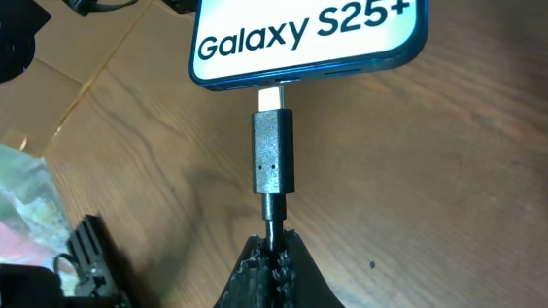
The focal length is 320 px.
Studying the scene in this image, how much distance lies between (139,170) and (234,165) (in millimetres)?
202

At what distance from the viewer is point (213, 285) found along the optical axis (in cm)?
36.5

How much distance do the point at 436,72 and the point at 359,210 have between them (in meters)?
0.16

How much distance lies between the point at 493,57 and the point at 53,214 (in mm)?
1046

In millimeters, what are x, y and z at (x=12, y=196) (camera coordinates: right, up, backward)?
(-672, -110, -784)

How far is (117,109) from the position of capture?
0.64m

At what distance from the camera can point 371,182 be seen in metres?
0.32

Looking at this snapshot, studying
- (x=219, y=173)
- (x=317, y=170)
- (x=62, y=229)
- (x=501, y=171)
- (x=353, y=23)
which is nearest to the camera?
(x=353, y=23)

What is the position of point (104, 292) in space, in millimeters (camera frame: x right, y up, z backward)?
(-224, -183, -410)

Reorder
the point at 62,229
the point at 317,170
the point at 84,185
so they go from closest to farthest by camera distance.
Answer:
the point at 317,170 < the point at 84,185 < the point at 62,229

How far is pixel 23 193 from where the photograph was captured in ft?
2.61

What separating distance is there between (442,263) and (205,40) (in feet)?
0.85

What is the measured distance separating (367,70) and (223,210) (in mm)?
337

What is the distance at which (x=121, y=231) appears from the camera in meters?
0.48

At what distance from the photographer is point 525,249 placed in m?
0.24

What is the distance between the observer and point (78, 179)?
24.09 inches

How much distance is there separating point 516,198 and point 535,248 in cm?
3.8

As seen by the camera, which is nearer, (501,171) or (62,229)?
(501,171)

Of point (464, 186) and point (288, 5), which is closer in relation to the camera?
point (288, 5)

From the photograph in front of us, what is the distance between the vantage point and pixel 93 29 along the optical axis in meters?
0.72

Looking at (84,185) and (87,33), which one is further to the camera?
(87,33)

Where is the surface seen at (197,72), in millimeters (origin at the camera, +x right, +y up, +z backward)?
(-26, 27, -104)

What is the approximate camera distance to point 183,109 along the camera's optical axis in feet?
1.70
